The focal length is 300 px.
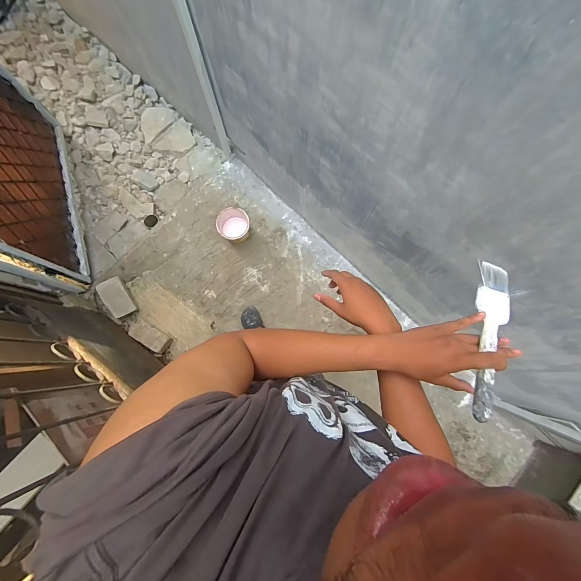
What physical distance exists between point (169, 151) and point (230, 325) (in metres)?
1.093

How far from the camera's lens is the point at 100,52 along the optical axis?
1818 millimetres

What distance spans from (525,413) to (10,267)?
2177 millimetres

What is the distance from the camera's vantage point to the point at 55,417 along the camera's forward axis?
889mm

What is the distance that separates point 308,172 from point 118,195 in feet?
3.835

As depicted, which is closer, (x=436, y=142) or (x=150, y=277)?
(x=436, y=142)

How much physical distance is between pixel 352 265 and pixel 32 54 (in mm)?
2375

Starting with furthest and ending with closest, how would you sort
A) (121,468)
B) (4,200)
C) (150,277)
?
(150,277), (4,200), (121,468)

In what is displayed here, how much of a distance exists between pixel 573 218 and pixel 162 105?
6.652 feet

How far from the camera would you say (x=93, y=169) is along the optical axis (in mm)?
1719

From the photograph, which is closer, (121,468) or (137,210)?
(121,468)

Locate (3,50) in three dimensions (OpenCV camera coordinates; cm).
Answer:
(-178.9, -149.7, 184.1)

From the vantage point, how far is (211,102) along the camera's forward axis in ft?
4.280

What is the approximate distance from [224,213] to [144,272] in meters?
0.519

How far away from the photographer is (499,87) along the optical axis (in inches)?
20.41

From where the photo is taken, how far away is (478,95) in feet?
1.804

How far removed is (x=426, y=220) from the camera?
0.917 m

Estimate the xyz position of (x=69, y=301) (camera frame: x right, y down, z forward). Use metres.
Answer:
(-0.978, 0.050, 1.306)

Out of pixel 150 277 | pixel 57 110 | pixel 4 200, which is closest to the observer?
pixel 4 200

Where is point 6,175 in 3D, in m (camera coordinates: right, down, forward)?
(-1.173, -0.474, 1.223)

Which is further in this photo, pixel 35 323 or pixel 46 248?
pixel 46 248

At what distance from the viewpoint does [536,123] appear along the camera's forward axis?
0.517 meters

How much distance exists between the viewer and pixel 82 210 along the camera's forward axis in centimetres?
165.6
